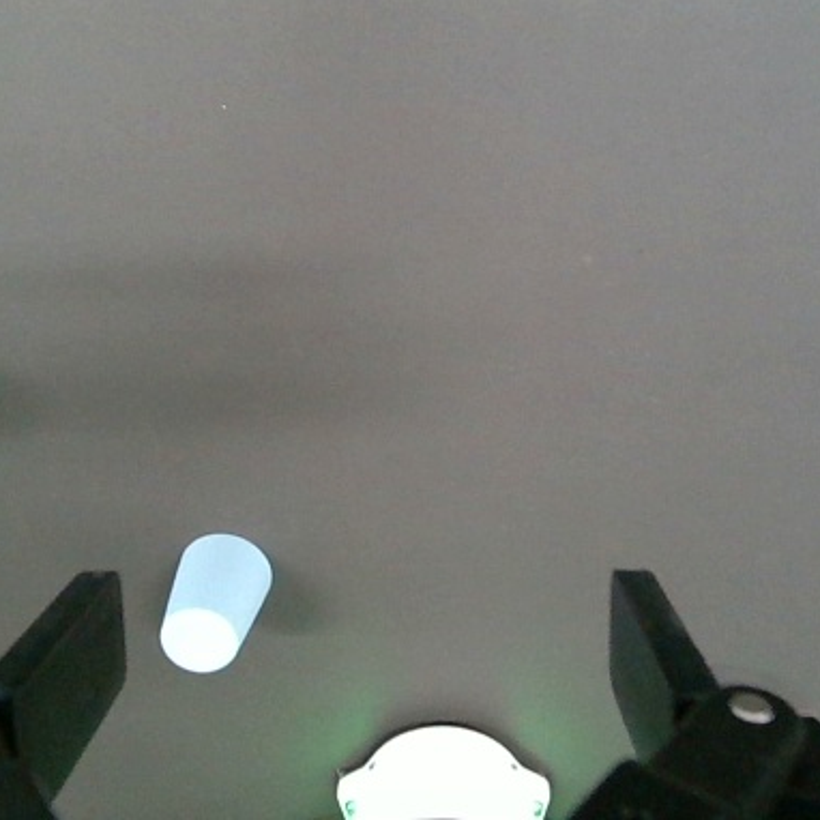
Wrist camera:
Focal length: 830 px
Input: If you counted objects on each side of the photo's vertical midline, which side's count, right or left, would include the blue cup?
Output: left
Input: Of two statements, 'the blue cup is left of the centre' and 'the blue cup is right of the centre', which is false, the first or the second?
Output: the second
